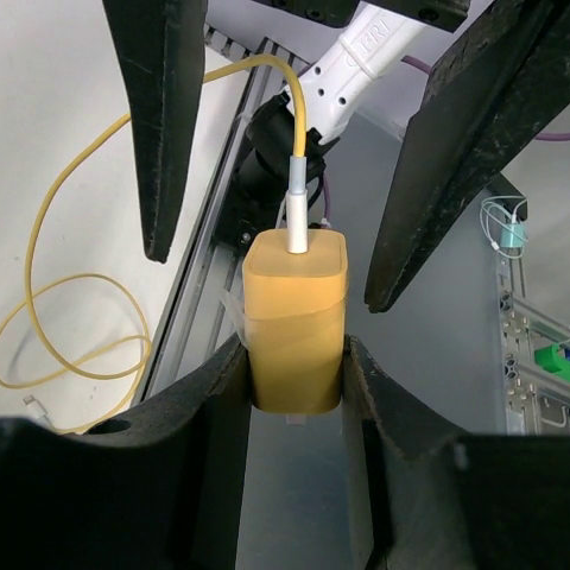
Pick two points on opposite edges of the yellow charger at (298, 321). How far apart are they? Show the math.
Actual span ≈ 2.6 cm
Edges: (245, 321), (343, 321)
Span in pixels = 343 - 245 = 98 px
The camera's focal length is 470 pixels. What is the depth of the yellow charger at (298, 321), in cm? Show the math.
Depth = focal length * actual span / span in pixels = 470 * 2.6 / 98 = 12.5 cm
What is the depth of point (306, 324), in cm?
12.4
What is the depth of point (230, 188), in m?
0.560
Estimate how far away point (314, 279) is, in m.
0.118
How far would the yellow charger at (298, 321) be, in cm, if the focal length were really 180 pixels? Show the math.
Depth = focal length * actual span / span in pixels = 180 * 2.6 / 98 = 4.8 cm
